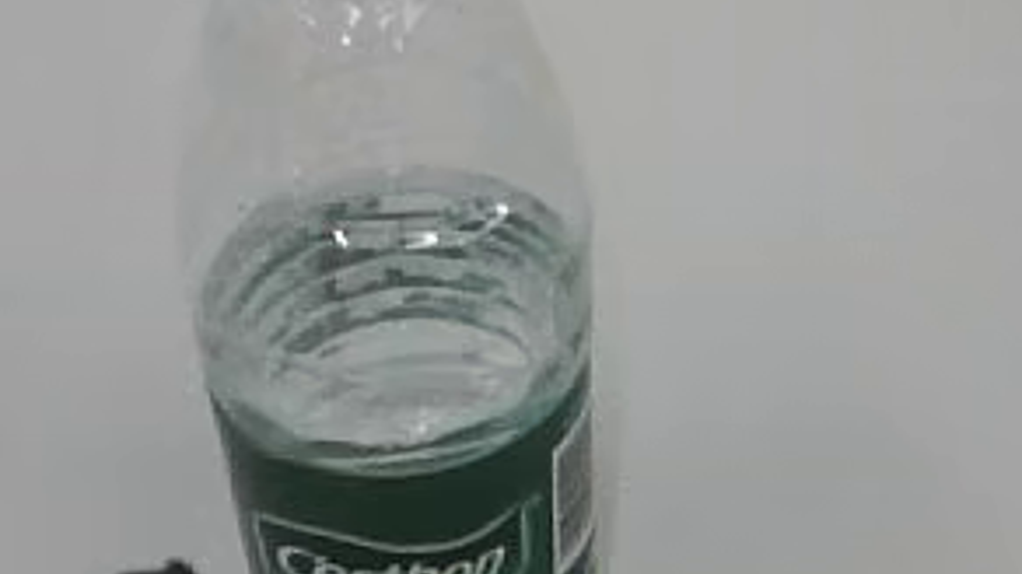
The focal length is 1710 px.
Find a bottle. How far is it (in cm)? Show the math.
Location: (386, 208)
Edges: (183, 249), (589, 240)
Size in the image = √((589 - 183)² + (249 - 240)²) = 406 px
True size ≈ 5.8 cm
Distance = focal length × true size / size in the image = 1710 × 5.8 / 406 = 24.4 cm
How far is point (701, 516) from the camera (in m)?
0.347
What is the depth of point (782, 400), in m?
0.371
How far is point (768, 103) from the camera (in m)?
0.452
